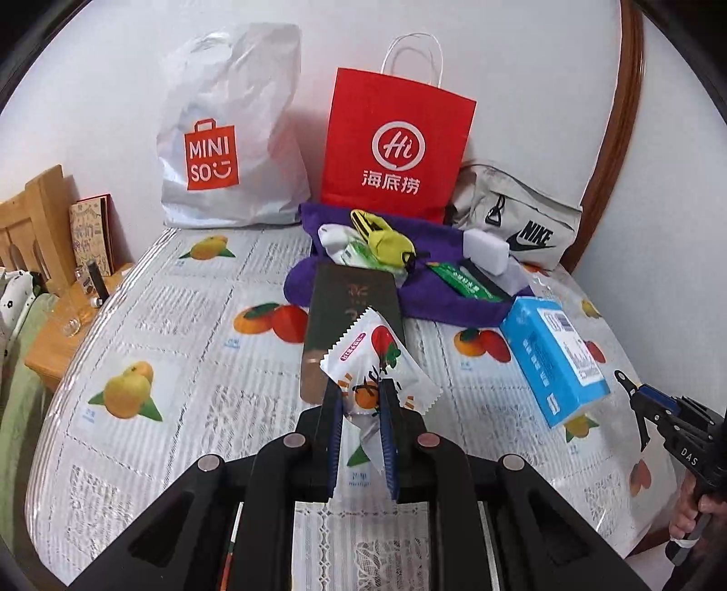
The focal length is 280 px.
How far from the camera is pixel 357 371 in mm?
125

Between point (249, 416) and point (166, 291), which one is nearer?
point (249, 416)

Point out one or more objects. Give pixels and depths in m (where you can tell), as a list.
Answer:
- purple towel [436, 291]
- wooden bedside stand [50, 318]
- Miniso bag [227, 155]: 0.296 m
- yellow pouch [389, 241]: 0.309 m
- white sponge [486, 250]: 0.398 m
- white snack packet [377, 364]: 0.128 m

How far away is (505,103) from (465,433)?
637 mm

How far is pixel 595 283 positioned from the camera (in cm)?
58.7

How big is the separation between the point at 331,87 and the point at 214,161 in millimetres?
274

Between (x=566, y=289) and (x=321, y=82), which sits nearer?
(x=321, y=82)

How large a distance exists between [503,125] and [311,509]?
719mm

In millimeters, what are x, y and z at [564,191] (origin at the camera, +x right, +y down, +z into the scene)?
(561, -340, 556)

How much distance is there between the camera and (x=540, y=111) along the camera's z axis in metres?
0.412

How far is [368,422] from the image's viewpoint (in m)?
0.117

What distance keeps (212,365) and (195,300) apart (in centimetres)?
9.8

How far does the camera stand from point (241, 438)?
0.190 metres

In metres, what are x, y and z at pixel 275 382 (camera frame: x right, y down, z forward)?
(-0.074, 0.059, 0.234)

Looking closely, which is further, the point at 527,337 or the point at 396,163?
the point at 396,163

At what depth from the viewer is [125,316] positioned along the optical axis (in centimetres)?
24.2

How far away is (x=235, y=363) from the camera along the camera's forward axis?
23.9cm

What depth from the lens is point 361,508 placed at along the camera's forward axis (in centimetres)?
16.9
